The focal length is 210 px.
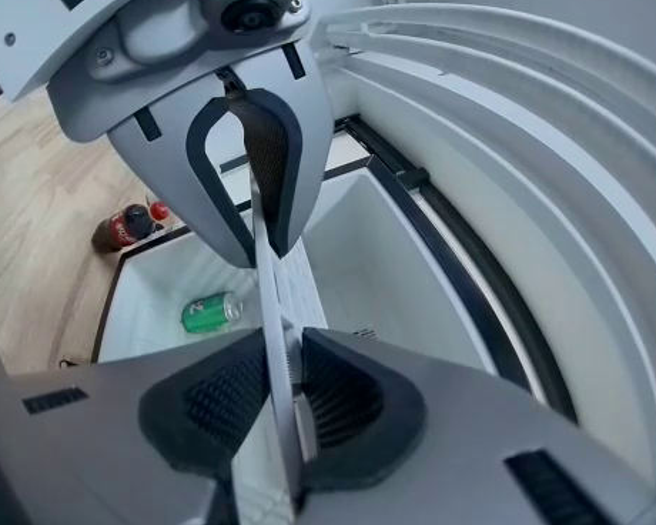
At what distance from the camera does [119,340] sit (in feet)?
0.733

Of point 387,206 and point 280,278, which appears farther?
point 387,206

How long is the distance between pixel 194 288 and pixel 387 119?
1.494m

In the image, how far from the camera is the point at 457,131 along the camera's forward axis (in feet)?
2.936

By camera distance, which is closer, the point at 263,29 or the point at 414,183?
the point at 263,29

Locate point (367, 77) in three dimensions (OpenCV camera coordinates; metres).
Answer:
(0.407, -1.570, 1.481)

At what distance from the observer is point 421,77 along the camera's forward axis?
1004 mm

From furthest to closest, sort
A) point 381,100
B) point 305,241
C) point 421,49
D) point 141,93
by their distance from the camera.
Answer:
point 381,100 → point 421,49 → point 305,241 → point 141,93

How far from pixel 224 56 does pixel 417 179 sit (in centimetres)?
122.1

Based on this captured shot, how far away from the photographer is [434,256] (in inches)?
7.71

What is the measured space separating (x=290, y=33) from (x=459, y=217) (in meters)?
1.144

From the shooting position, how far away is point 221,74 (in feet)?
0.235

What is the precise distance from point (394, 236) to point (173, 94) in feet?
0.782

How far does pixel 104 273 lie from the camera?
0.264 meters

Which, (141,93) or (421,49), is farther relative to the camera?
(421,49)

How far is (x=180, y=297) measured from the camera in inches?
14.33

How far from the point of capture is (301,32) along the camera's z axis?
0.222 ft

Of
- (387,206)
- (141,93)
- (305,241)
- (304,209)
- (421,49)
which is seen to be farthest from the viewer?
(421,49)

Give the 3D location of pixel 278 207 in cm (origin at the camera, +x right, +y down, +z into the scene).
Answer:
(-2.6, -2.9, 11.1)

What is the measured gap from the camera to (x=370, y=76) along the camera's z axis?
1.451m

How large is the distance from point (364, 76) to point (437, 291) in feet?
6.972

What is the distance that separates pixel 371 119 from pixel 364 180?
1.558 metres

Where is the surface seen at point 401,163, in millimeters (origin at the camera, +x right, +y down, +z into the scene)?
(462, -583, 1216)
